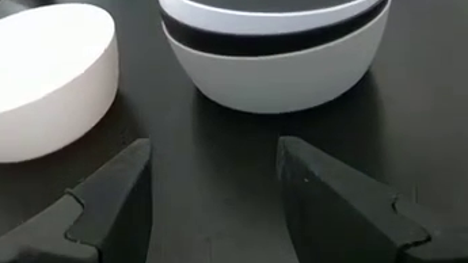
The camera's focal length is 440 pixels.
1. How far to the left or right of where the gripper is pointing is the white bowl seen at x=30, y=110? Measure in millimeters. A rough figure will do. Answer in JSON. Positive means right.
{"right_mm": -101}
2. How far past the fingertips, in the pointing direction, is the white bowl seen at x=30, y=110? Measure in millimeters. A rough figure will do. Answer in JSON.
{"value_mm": 155}
